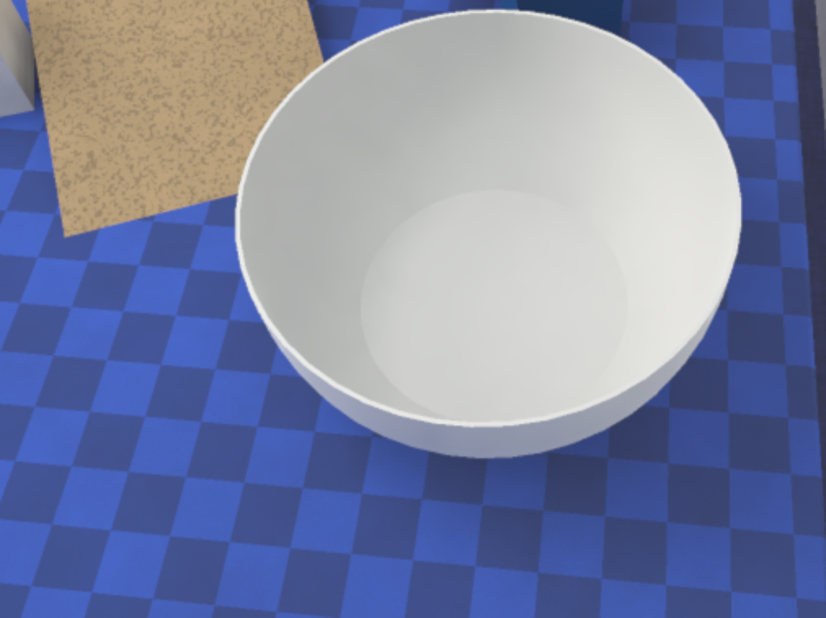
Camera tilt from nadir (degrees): 30
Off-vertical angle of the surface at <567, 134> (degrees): 31
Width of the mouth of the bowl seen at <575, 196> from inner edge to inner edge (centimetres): 17
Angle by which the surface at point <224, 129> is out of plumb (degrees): 78
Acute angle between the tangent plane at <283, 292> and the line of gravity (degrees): 22
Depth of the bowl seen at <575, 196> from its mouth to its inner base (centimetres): 8
